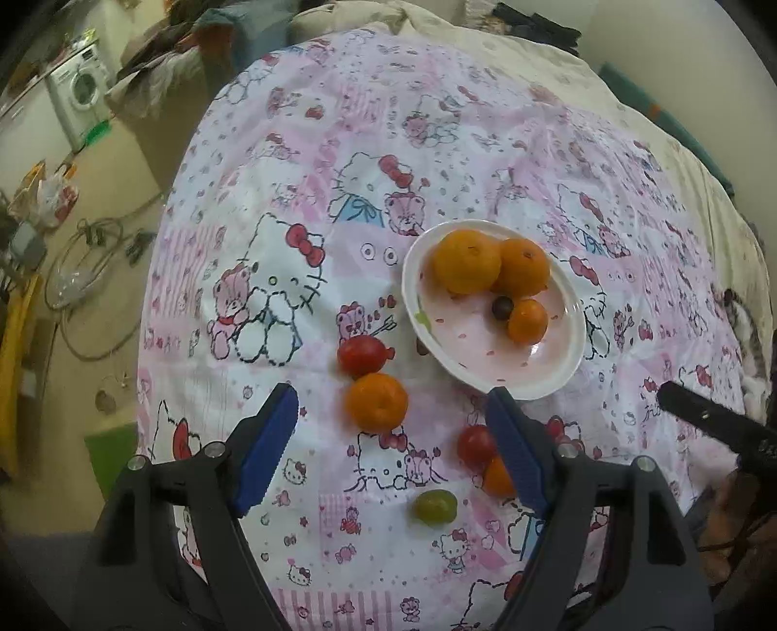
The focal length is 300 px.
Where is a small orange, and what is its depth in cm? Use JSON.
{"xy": [467, 259], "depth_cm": 24.9}
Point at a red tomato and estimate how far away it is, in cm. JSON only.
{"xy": [363, 356], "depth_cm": 21.7}
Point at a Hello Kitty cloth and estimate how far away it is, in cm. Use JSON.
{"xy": [346, 143], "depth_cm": 35.0}
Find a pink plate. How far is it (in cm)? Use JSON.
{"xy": [460, 331], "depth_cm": 26.9}
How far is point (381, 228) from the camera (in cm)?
29.0
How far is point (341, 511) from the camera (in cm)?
17.4
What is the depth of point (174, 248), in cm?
25.7
